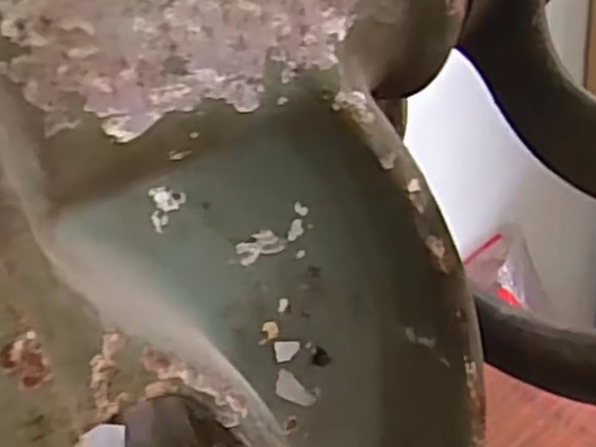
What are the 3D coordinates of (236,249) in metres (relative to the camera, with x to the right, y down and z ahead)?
(-0.024, 0.010, 0.311)

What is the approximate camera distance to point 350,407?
38.9cm

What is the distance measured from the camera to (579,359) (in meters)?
0.341

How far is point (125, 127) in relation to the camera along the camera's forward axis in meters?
0.231

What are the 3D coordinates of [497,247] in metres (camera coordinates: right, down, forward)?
(0.225, 0.027, 0.867)

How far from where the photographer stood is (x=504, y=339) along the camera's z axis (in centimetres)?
38.6

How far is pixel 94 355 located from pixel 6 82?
0.247 ft

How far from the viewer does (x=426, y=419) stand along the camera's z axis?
0.387m

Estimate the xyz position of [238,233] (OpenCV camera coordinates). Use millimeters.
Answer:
(-23, 4, 309)

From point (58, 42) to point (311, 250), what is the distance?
0.147 m

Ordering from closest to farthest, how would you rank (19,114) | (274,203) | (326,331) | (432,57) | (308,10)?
(19,114)
(308,10)
(432,57)
(274,203)
(326,331)

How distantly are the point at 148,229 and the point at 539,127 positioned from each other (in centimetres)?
16.0

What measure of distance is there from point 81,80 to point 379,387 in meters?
0.239

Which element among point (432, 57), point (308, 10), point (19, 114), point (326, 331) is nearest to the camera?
point (19, 114)

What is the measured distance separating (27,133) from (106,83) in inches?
0.97

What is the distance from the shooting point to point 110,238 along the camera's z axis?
0.275 metres

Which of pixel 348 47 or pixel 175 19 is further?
pixel 348 47

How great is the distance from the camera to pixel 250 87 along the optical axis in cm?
24.8

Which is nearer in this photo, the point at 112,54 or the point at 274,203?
the point at 112,54

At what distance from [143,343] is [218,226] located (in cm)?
7.7

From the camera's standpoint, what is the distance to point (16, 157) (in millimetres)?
212

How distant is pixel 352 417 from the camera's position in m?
0.394

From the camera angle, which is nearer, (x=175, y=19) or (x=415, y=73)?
(x=175, y=19)
